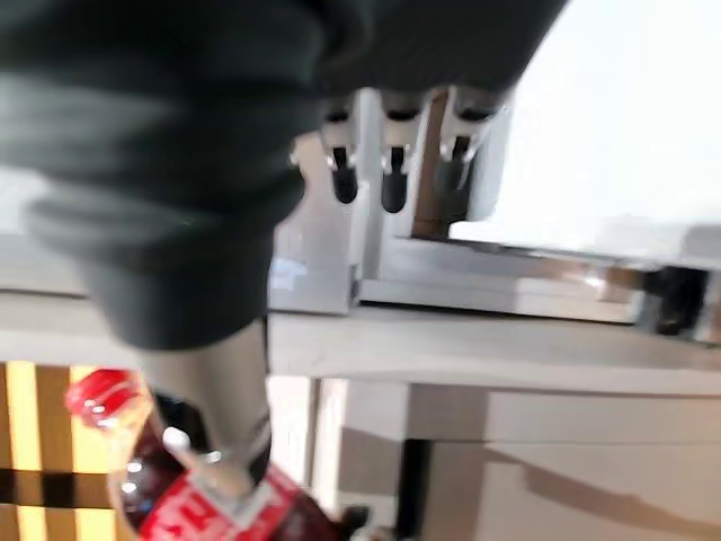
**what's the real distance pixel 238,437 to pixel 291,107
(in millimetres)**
Roughly 70 mm.

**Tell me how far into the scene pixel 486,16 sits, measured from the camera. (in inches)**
Roughly 2.6 in.

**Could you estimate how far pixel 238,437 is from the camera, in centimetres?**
Roughly 8.2 cm.

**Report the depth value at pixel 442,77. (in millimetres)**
Roughly 81 mm.

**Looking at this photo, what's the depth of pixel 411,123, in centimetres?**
Roughly 14.0 cm.

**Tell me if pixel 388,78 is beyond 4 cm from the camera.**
Yes.

